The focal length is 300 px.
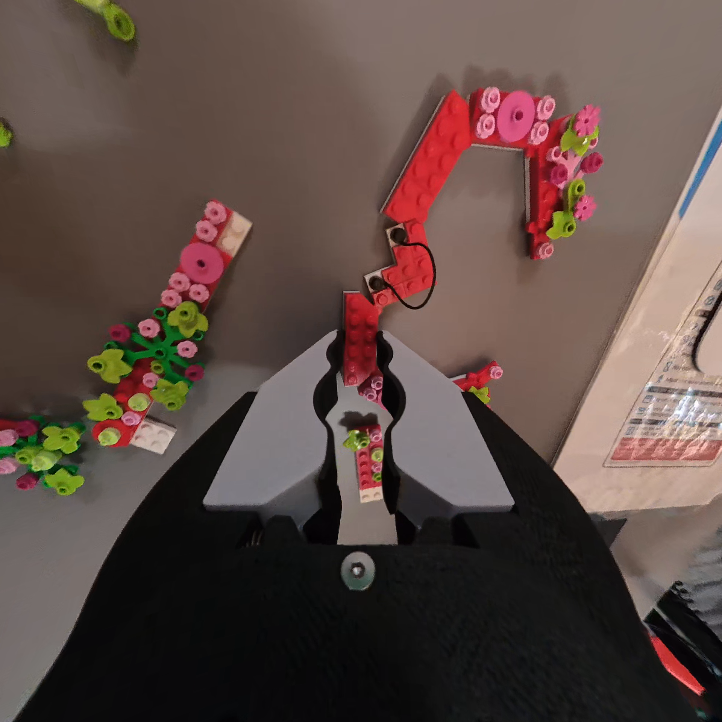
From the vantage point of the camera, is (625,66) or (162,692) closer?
(162,692)

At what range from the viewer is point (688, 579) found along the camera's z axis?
2282 millimetres

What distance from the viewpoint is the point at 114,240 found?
0.123 metres

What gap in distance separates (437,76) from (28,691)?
0.473 metres

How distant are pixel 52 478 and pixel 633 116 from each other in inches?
12.63

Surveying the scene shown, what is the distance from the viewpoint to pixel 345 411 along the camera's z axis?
178 millimetres

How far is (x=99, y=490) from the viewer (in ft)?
0.556

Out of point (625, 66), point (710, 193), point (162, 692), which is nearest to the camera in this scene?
point (162, 692)

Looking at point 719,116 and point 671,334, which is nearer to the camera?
point 719,116

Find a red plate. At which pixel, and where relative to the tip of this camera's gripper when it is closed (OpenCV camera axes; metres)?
(359,312), offset (0.000, -0.009, -0.009)

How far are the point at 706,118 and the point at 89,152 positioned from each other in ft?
0.882

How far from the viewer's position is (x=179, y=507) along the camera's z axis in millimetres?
64

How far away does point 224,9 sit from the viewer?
10.2cm

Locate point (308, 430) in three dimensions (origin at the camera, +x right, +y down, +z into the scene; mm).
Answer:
(-14, 19, 82)

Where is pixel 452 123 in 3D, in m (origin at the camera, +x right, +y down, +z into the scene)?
(0.036, -0.093, 0.119)

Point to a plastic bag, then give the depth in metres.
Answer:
(664, 390), 0.218 metres

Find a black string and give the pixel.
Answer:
(434,273)

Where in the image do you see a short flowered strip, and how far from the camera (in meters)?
(369, 464), 0.189 meters

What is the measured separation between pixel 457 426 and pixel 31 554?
26.0cm

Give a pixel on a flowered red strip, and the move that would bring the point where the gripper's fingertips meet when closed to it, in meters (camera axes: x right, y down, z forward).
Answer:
(172,332), offset (-0.081, 0.001, -0.023)

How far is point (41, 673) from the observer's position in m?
0.224

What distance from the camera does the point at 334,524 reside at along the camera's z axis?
0.214 metres
